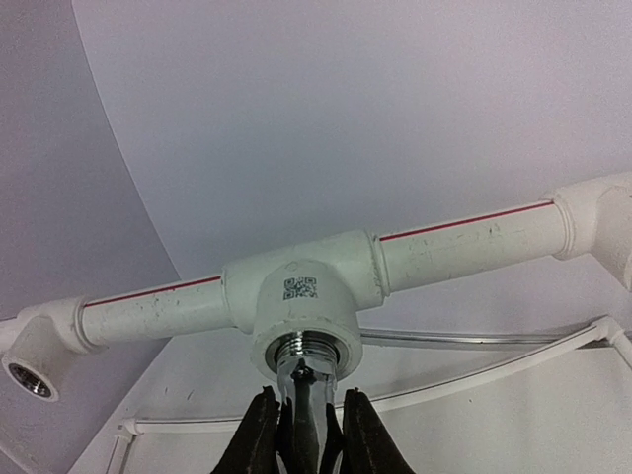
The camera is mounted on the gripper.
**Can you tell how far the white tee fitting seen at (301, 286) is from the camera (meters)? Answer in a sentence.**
The white tee fitting seen at (301, 286) sits 0.113 meters from the camera.

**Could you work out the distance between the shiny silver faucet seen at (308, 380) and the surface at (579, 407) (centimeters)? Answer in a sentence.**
The real-world distance between the shiny silver faucet seen at (308, 380) and the surface at (579, 407) is approximately 51.1 centimeters.

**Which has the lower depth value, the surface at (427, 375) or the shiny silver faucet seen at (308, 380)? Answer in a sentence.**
Between the surface at (427, 375) and the shiny silver faucet seen at (308, 380), the lens is nearest to the shiny silver faucet seen at (308, 380).

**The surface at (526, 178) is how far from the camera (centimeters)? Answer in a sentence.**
The distance between the lens and the surface at (526, 178) is 37.9 centimeters.

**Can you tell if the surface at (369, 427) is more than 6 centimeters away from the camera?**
yes

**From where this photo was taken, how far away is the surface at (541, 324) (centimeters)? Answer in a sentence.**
The z-distance from the camera to the surface at (541, 324) is 48.3 centimeters.

